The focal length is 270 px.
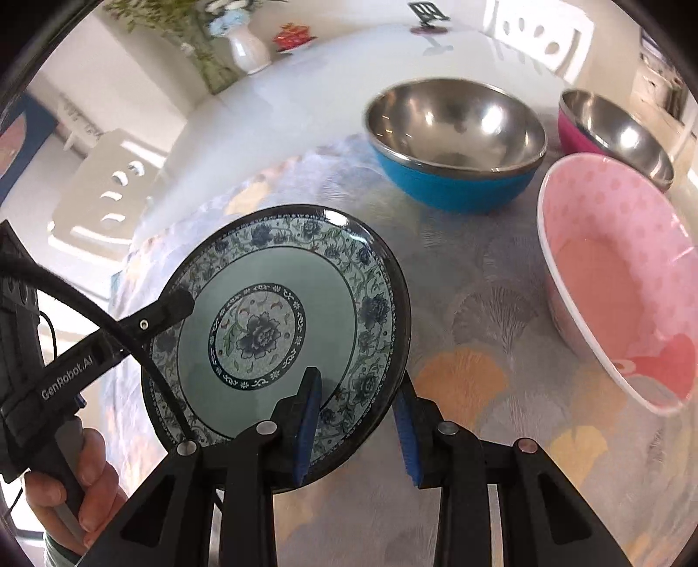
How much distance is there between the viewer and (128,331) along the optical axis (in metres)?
0.109

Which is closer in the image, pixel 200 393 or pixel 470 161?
pixel 200 393

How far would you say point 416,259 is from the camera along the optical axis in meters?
0.175

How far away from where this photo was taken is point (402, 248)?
0.589 ft

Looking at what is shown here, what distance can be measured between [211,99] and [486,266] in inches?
30.73

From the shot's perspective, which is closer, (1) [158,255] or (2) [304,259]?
(2) [304,259]

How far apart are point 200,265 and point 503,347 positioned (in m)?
0.212

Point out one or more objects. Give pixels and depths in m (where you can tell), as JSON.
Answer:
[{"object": "blue-and-white floral plate", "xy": [279, 305], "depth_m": 0.154}, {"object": "red dish", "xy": [294, 34]}, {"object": "white vase", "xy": [248, 47]}, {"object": "magenta steel bowl", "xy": [611, 130]}, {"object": "pink bowl", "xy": [619, 279]}, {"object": "blue steel bowl", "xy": [453, 144]}]

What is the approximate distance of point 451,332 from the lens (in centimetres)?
15.4

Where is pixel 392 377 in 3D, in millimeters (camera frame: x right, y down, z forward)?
(17, 29, 109)

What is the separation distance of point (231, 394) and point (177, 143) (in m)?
0.609

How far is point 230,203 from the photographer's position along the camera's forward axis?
25.1cm

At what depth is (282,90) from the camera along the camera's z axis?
1.148 ft

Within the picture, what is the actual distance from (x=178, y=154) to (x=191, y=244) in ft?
1.094

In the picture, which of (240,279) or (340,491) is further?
(240,279)

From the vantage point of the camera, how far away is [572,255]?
0.142 m

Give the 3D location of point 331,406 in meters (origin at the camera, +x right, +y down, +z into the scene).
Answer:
(-0.009, 0.047, 0.123)

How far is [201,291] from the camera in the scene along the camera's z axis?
0.172 m
